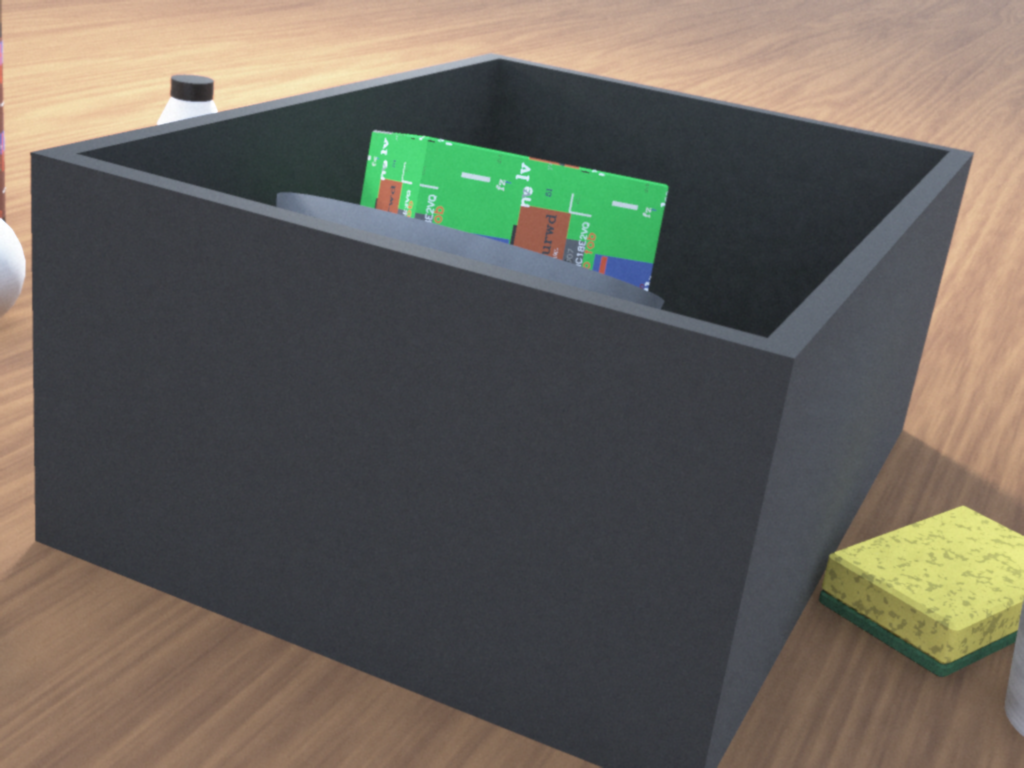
Prompt: Which is closest to the camera between the spot at pixel 635,73 and the sponge @ 933,589?
Response: the sponge @ 933,589

Prompt: Estimate the distance between the camera and the spot at pixel 592,221.
Response: about 60.4 cm

Prompt: the spot at pixel 481,413 or the spot at pixel 187,627 nearer to camera
Response: the spot at pixel 481,413

Prompt: So how far away from us is the spot at pixel 777,101 in this picture?
Response: about 182.2 cm

Prompt: Where along the depth axis is the spot at pixel 938,632, counting from the camera?
Response: about 56.9 cm

Prompt: Where along the depth axis is the spot at pixel 834,221, counting from the camera?
Response: about 78.8 cm

Prompt: Find the distance between the sponge @ 933,589 and the spot at pixel 938,632.
Response: about 2.5 cm

Prompt: Could you tell me how far apart the spot at pixel 481,413 and the spot at pixel 777,101 really are?
Response: about 145.5 cm

